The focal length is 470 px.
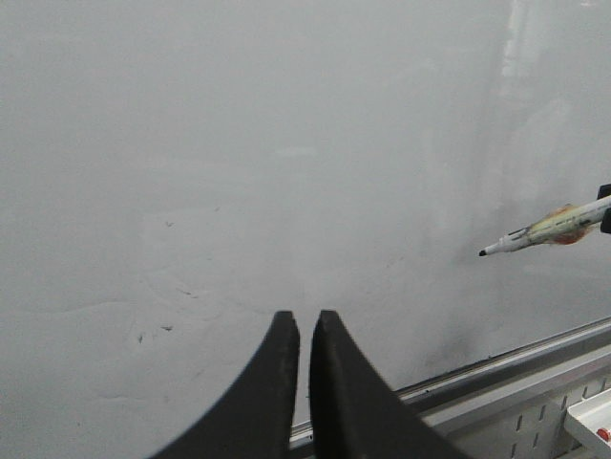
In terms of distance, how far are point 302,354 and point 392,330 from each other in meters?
0.088

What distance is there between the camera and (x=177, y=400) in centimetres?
33.8

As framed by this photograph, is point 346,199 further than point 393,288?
No

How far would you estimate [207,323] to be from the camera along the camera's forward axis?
33.2 cm

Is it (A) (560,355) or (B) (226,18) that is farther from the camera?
(A) (560,355)

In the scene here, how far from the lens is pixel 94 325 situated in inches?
11.69

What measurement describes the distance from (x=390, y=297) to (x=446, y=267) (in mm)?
61

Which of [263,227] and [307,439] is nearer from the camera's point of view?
[263,227]

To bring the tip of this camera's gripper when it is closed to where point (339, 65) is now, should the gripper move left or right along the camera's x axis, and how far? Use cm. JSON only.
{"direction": "right", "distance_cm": 2.3}

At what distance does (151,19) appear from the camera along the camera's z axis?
265 millimetres

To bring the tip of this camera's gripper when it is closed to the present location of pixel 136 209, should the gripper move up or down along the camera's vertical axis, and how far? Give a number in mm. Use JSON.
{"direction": "up", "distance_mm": 33}

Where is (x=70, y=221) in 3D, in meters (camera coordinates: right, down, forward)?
(-0.137, 0.006, 0.274)

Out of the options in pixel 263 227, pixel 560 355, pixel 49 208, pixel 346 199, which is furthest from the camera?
pixel 560 355

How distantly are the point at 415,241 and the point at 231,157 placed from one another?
0.178 m

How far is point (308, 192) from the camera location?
1.112 feet

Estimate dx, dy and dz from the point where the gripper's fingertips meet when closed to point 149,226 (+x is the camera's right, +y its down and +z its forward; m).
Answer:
(-0.098, -0.023, 0.179)

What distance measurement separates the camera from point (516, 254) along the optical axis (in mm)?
459

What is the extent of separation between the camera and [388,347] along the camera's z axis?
41.7cm

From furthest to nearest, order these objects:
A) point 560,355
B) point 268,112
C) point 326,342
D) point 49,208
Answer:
1. point 560,355
2. point 268,112
3. point 49,208
4. point 326,342

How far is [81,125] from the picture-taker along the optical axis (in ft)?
0.866

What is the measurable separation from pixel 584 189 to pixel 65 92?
46.8cm

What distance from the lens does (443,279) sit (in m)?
0.423

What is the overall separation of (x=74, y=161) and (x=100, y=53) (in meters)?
0.061

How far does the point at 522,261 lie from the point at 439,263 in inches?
4.22

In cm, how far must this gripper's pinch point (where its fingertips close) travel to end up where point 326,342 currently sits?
2.4

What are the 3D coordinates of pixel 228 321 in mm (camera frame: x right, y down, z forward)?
(-56, 80, 339)

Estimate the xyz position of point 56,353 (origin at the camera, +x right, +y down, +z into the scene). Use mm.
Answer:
(-153, 87, 292)
